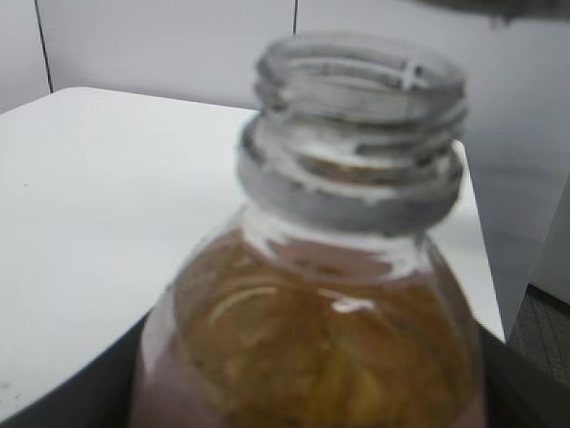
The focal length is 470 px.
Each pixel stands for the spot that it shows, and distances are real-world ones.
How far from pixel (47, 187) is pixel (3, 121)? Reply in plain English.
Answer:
20 centimetres
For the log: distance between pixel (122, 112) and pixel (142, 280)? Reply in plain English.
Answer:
Roughly 36 centimetres.
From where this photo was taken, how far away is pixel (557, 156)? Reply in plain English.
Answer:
Somewhere near 59 centimetres.
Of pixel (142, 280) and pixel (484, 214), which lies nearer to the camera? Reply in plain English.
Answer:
Should be pixel (142, 280).
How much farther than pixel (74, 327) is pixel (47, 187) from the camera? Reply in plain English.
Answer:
15 centimetres behind.
